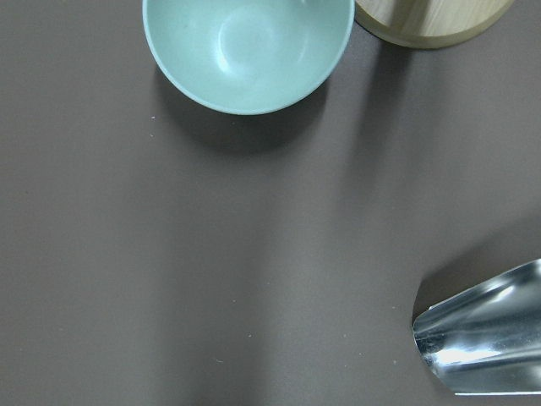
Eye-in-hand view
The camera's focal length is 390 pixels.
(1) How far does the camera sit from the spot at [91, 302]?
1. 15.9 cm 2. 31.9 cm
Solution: 2. 31.9 cm
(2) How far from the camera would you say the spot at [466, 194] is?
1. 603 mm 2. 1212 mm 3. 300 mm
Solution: 3. 300 mm
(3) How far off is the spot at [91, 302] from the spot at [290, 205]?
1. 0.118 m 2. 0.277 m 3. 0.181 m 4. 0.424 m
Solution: 3. 0.181 m
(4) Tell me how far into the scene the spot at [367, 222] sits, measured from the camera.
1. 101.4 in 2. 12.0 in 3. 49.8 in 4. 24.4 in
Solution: 2. 12.0 in
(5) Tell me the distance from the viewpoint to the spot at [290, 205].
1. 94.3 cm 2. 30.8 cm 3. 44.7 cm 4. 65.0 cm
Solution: 2. 30.8 cm
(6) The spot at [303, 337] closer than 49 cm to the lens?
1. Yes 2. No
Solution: 1. Yes
